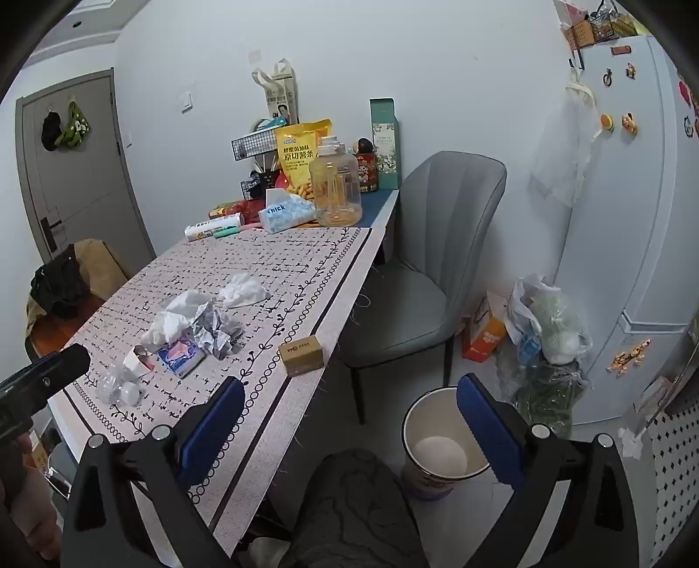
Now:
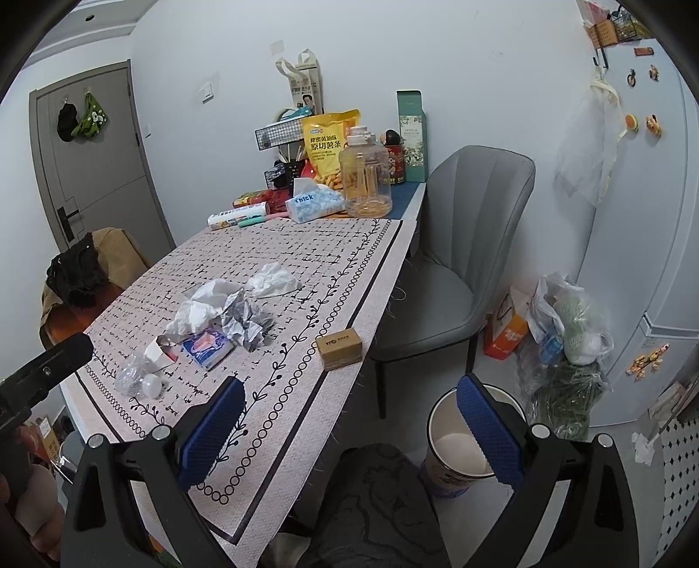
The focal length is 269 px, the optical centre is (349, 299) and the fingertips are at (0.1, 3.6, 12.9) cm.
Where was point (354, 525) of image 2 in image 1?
[330, 527]
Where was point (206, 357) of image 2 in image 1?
[179, 365]
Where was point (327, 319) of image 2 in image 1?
[292, 327]
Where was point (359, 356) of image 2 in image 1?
[321, 362]
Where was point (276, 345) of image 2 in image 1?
[244, 353]
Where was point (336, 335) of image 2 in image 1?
[298, 342]
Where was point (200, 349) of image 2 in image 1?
[173, 358]
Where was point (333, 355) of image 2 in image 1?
[295, 362]
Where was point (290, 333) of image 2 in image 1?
[257, 341]
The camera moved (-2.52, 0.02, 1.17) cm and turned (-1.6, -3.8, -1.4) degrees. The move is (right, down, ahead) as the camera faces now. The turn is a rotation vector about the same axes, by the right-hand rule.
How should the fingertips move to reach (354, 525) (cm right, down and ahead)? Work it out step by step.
Same point in image 1: (330, 527)
Lens distortion: too large to triangulate
Estimated depth ≈ 24.2 cm
Right of the camera ≈ 0.6 cm
Down from the camera ≈ 27.6 cm
Offset = (right, down, depth) − fingertips = (0.6, 27.6, 24.2) − (0.1, 3.6, 12.9) = (0.5, 24.0, 11.3) cm
Between the fingers? no
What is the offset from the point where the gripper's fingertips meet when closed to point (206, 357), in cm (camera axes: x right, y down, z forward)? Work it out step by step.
Same point in image 1: (179, 365)
Lens distortion: too large to triangulate
Estimated depth ≈ 30.0 cm
Right of the camera ≈ -18.1 cm
Down from the camera ≈ 7.2 cm
Offset = (right, down, depth) − fingertips = (-18.1, 7.2, 30.0) − (0.1, 3.6, 12.9) = (-18.2, 3.6, 17.1) cm
Between the fingers? no
